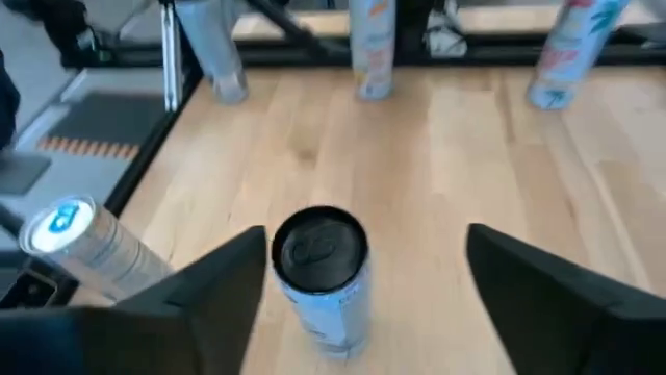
am I lined up on the tall white canned beverage seen at 368,45 to within 4 cm Answer: No
Along the gripper's pointing direction, how far is the fingertip plane from the pale canned beverage seen at 75,235 in centimeters? Answer: ~11.1 cm
Operator check: the can seen at 588,17 left or right of TCP? Answer: Right
Give me the side offset to the pale canned beverage seen at 75,235, measured from the fingertips. (in centimeters) Answer: Left 18.9 cm
In the camera's picture, would you move the gripper up or down to point at the can seen at 588,17? Answer: Up
Tell me the distance from the viewpoint to the can seen at 588,17. (in centimeters) Answer: ~35.8 cm
